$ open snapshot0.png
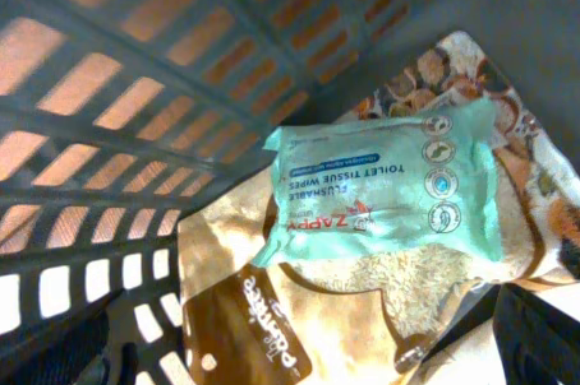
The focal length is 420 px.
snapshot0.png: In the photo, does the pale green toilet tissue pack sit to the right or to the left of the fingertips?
right
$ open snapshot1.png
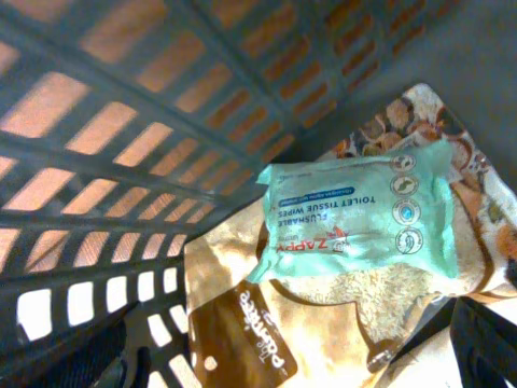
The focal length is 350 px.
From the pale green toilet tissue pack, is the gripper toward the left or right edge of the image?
left
